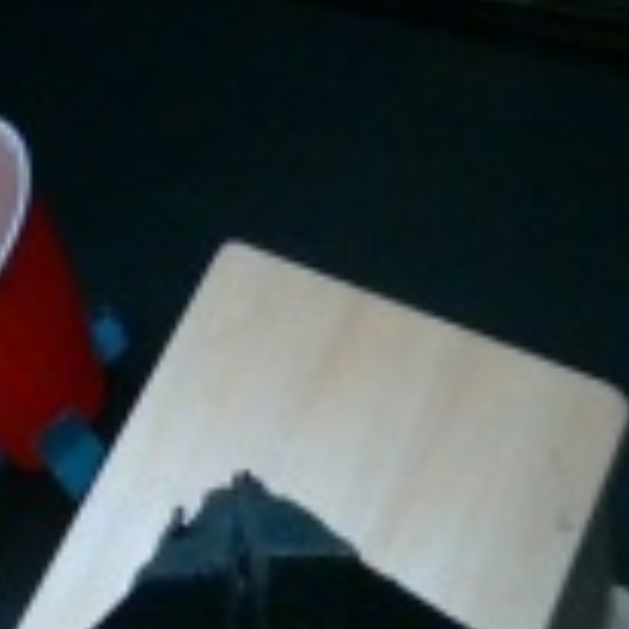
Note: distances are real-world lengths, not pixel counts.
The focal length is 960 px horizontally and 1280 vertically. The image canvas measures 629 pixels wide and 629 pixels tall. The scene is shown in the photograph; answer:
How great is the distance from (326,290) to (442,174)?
175 mm

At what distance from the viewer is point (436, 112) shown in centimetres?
50.5

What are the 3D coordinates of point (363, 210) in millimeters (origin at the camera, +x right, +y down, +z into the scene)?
(23, -38, 490)

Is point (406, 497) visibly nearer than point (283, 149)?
Yes

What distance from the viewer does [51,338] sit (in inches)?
16.98

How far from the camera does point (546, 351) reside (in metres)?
0.42

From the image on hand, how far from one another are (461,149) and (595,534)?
0.23 m

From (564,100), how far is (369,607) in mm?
410

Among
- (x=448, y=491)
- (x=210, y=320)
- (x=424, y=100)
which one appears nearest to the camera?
(x=448, y=491)

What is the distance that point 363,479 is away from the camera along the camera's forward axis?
0.29m

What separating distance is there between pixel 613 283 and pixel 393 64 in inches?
6.39

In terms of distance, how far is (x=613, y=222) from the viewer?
0.44 m

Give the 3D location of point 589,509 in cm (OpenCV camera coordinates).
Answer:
(7.4, 4.0, 26.9)

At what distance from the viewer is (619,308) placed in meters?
0.42

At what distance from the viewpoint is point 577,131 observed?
472mm

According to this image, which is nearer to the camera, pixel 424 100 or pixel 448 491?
pixel 448 491

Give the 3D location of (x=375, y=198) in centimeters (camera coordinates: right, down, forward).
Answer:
(2.9, -4.3, 49.1)

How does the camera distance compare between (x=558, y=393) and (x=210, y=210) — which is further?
(x=210, y=210)

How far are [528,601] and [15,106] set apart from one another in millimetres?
474

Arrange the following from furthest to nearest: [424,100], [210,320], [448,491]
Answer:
[424,100], [210,320], [448,491]

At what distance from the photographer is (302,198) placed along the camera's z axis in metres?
0.51

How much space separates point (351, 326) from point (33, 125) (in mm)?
365

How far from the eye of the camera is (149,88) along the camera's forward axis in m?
0.59
